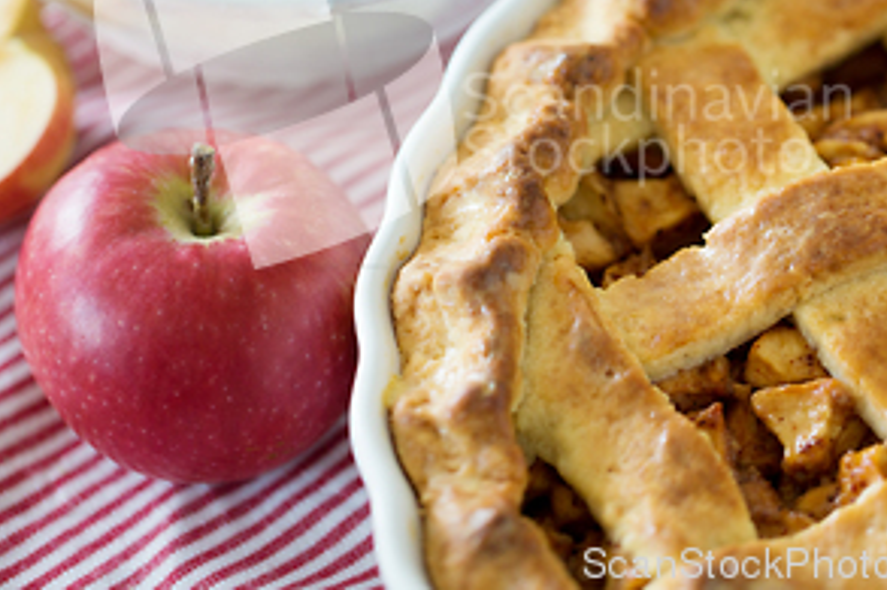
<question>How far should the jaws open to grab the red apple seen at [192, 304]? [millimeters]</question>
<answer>73 mm</answer>
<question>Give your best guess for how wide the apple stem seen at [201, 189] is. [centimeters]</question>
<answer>0.4 cm</answer>
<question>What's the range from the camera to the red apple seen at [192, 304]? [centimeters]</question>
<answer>42.4 cm</answer>
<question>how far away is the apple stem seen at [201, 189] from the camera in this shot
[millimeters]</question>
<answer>438 mm</answer>
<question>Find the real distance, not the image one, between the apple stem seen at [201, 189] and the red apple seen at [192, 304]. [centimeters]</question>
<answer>2.6 cm</answer>
